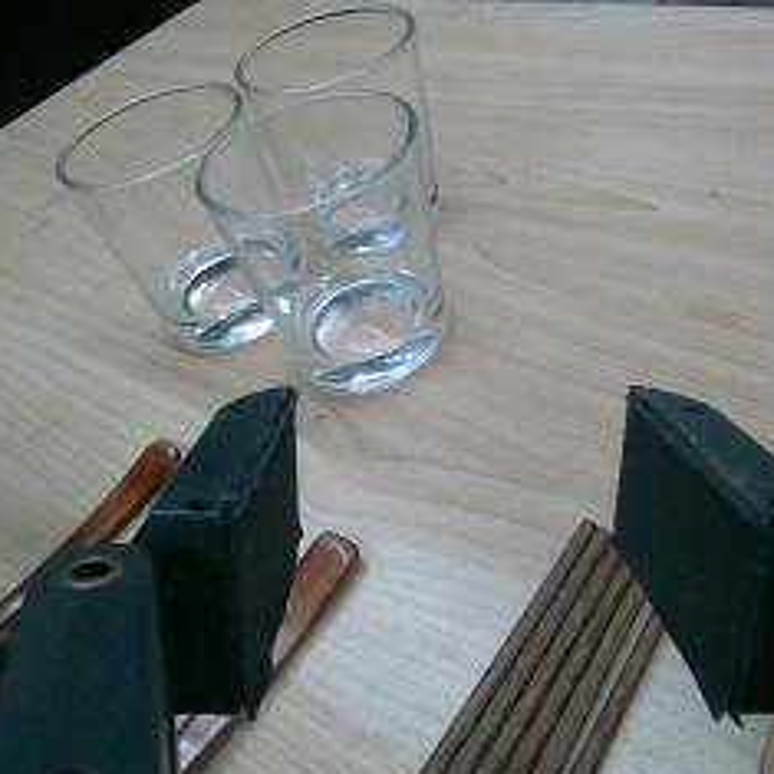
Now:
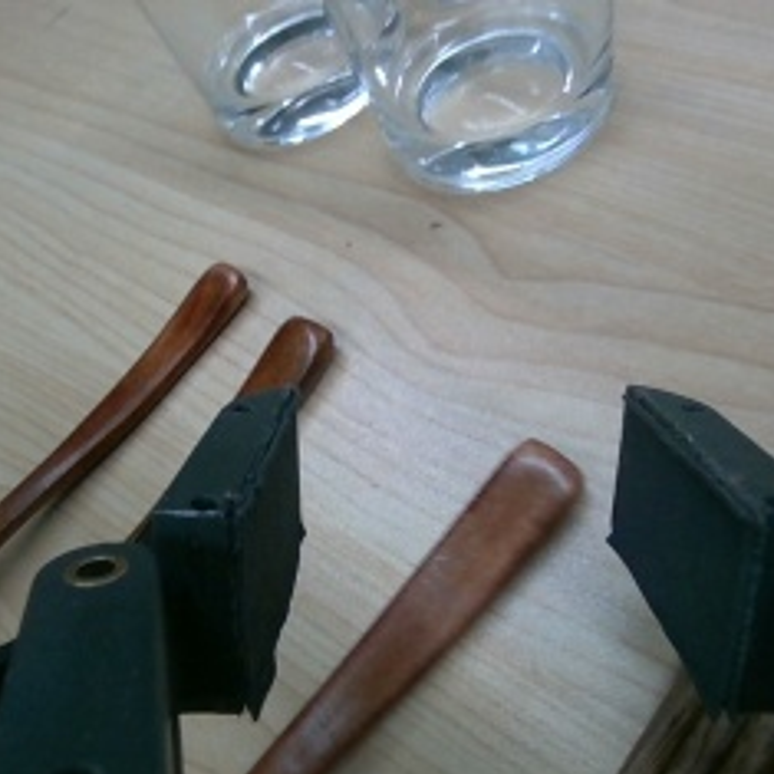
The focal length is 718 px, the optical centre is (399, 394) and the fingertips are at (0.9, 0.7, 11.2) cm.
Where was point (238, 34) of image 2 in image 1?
[184, 264]
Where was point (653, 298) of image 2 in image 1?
[460, 475]
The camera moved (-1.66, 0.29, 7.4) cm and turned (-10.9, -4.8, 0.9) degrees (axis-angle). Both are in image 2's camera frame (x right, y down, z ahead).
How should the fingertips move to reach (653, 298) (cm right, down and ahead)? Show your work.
Same point in image 1: (460, 475)
Lens distortion: small
Without the rotation = (460, 475) rotated by (10.9, 4.8, -0.9) degrees = (521, 337)
Shift in x = 521 - 653 = -132 px
Pixels from centre = 521 - 399 = 122 px
Depth = (focal length × move right - pixels from centre × move ahead) / shift = (718 × (-1.66) - 122 × 7.4) / (-132) = (-1191.88 - 902.8) / (-132) = -2094.68 / (-132) = 15.9 cm
Right of the camera = (x - centre x) × depth / focal length = (653 - 399) × 15.9 / 718 = 5.6 cm
Down from the camera = (y - centre y) × depth / focal length = (298 - 394) × 15.9 / 718 = -2.1 cm
From the fingertips = (right, down, depth) - fingertips = (5.6, -2.1, 15.9) - (0.9, 0.7, 11.2) = (4.7, -2.8, 4.7) cm
Between the fingers? no
